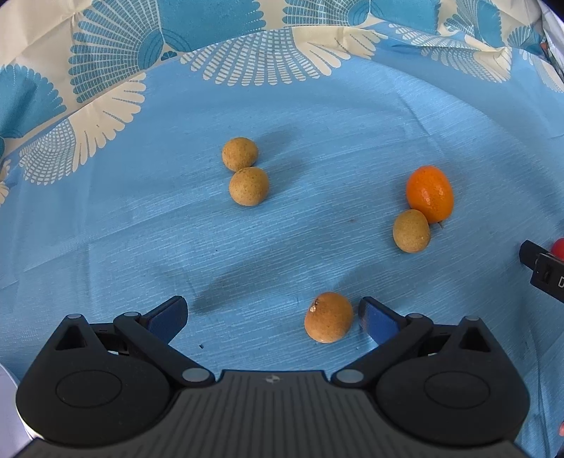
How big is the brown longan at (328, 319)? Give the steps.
Actual size ≈ 2.8 cm
Endpoints: (317, 341), (341, 294)
Apparent size = √((341 - 317)² + (341 - 294)²) = 53 px
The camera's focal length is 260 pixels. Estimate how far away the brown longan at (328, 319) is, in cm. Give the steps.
Distance from the camera = focal length × actual size / apparent size = 260 × 2.8 / 53 = 13.7 cm
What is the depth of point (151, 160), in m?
0.211
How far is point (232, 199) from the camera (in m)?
0.184
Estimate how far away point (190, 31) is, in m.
0.244
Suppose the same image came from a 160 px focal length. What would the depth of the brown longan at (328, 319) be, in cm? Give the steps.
Distance from the camera = focal length × actual size / apparent size = 160 × 2.8 / 53 = 8.5 cm
